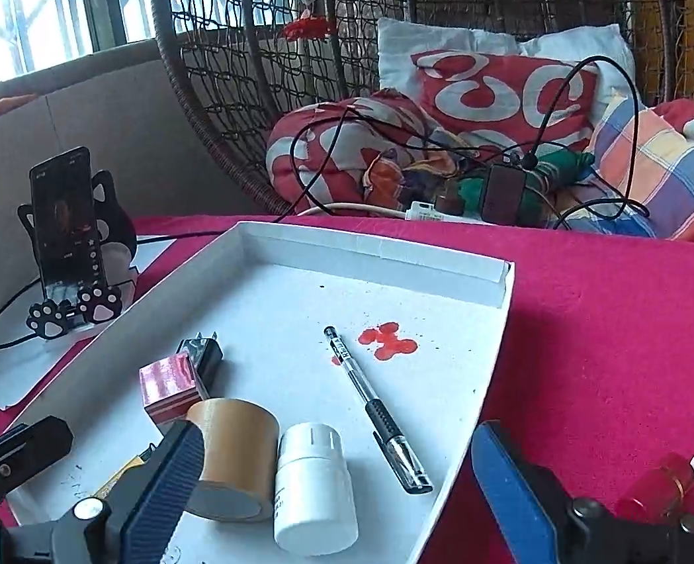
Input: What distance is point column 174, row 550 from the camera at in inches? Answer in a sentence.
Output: The camera is separated from point column 174, row 550 by 6.4 in.
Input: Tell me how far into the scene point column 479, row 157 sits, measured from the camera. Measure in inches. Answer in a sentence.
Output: Along the camera's viewing axis, point column 479, row 157 is 27.2 in out.
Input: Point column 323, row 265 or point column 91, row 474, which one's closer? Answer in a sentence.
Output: Between point column 91, row 474 and point column 323, row 265, the one that comes first in depth is point column 91, row 474.
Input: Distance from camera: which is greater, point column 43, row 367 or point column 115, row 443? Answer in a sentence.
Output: Between point column 43, row 367 and point column 115, row 443, the greater distance from the camera belongs to point column 43, row 367.
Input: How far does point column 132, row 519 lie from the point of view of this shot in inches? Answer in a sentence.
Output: Along the camera's viewing axis, point column 132, row 519 is 2.5 in out.
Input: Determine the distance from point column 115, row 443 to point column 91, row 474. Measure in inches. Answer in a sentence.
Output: Measured in 3D, the distance from point column 115, row 443 to point column 91, row 474 is 1.1 in.
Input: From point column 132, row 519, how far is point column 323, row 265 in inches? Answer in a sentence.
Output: From point column 132, row 519 to point column 323, row 265 it is 11.6 in.
